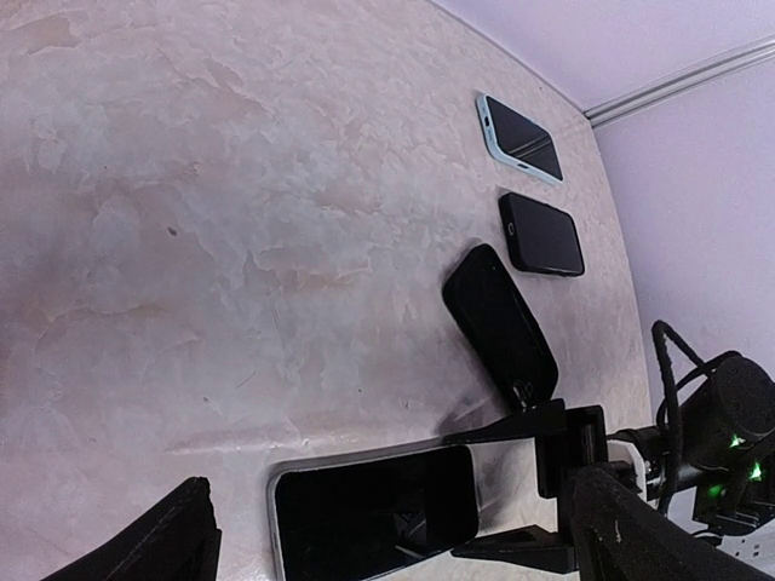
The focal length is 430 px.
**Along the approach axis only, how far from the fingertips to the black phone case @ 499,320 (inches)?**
9.0

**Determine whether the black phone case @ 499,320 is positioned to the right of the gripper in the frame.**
yes

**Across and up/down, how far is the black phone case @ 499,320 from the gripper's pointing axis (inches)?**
3.5 to the right, then 3.2 down

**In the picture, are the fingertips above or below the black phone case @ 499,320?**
below

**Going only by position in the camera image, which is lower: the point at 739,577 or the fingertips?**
the point at 739,577

